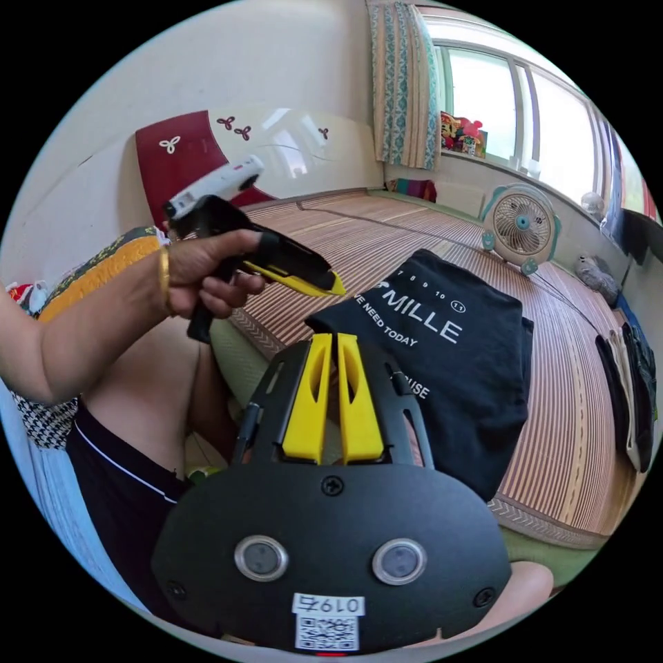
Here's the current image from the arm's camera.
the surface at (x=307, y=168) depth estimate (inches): 39.8
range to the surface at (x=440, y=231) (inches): 29.4
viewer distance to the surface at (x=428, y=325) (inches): 12.1
